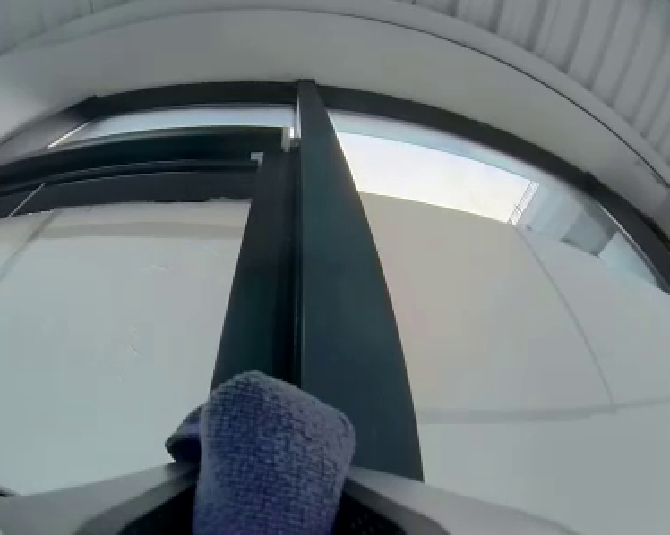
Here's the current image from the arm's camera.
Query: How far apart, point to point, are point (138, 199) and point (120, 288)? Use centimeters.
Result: 20.5 cm
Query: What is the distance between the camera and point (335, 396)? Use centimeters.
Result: 12.7 cm
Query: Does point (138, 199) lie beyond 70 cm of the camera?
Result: Nope
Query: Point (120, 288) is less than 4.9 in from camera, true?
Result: Nope
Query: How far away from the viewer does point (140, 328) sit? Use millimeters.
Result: 222 mm
